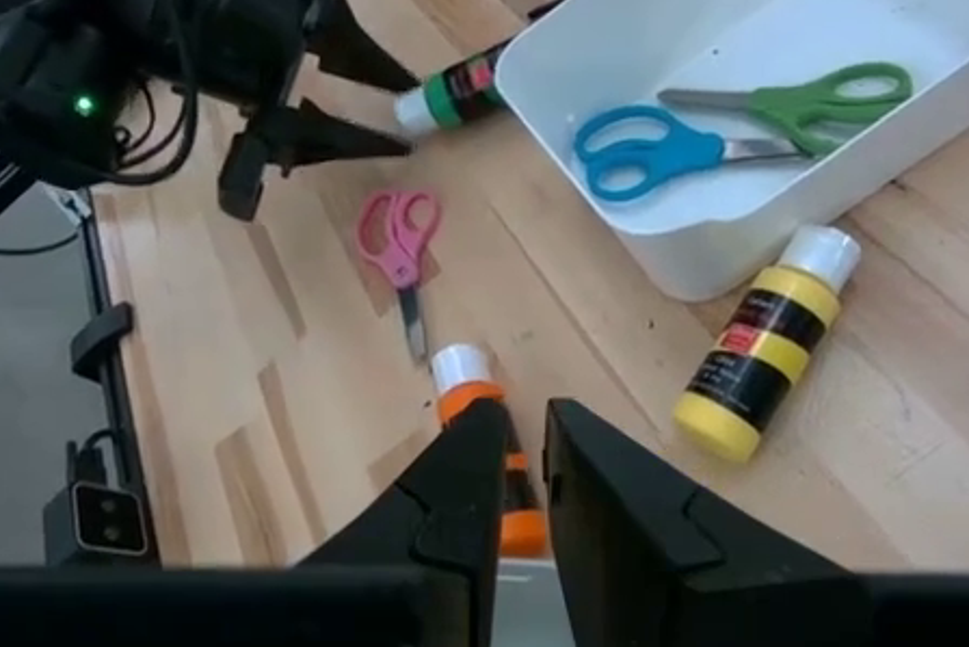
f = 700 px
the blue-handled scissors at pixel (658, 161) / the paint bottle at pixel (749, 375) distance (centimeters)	13.0
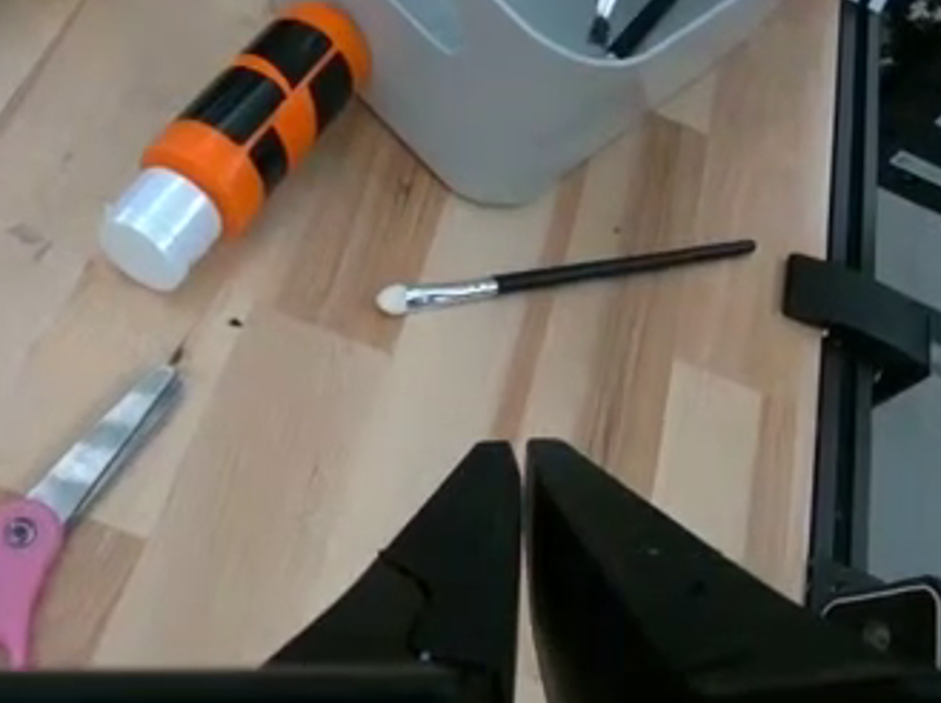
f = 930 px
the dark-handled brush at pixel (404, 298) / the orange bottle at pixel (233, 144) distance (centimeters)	6.8
